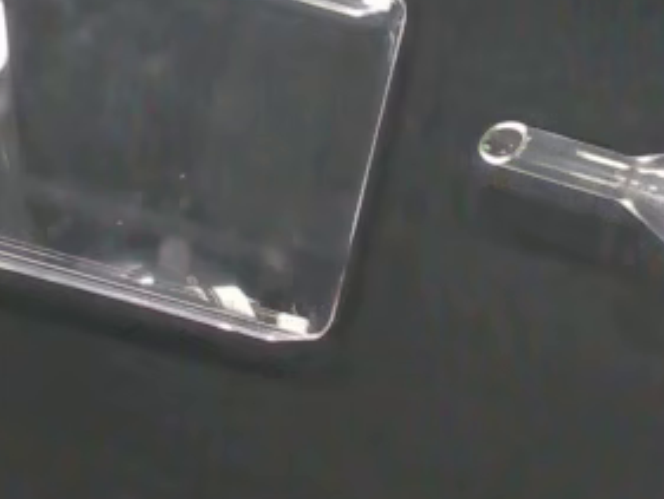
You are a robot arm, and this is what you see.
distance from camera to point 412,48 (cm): 36.6
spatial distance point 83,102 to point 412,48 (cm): 8.4
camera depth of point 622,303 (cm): 35.2
